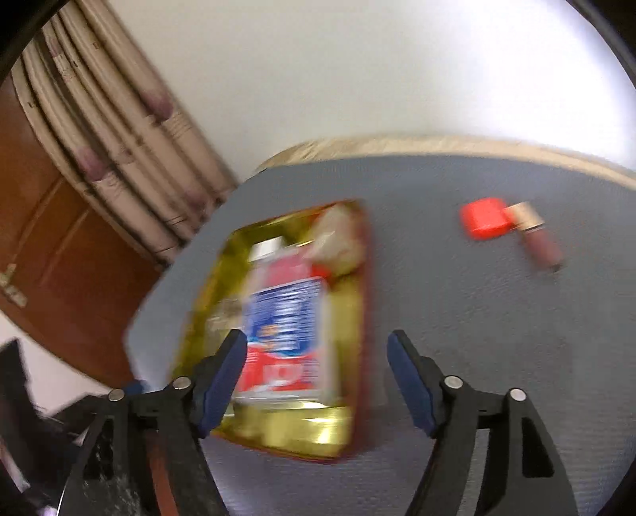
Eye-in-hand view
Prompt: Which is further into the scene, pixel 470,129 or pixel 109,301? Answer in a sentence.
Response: Pixel 109,301 is deeper.

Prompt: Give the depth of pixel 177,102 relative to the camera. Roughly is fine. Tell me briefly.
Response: Depth: 58cm.

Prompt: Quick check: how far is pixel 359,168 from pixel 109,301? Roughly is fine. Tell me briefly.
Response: About 85cm.

